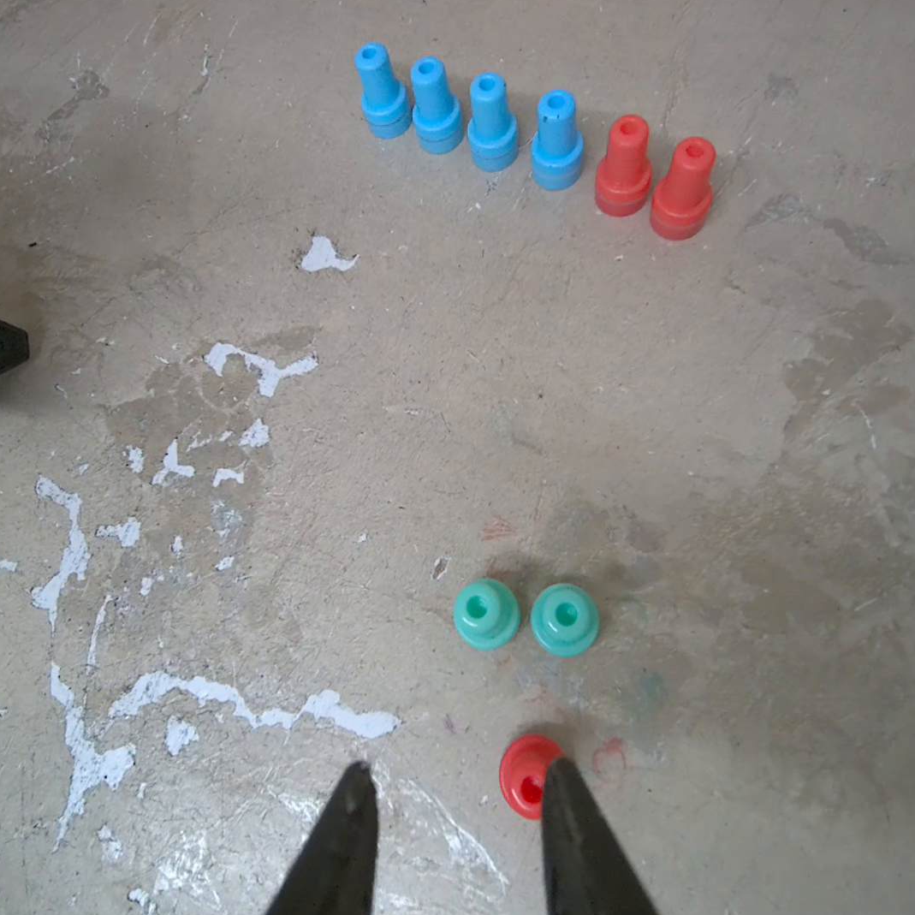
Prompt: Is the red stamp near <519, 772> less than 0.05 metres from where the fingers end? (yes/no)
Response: no

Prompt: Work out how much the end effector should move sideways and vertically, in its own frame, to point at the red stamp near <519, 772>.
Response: 0.021 metres to the right, 0.083 metres down

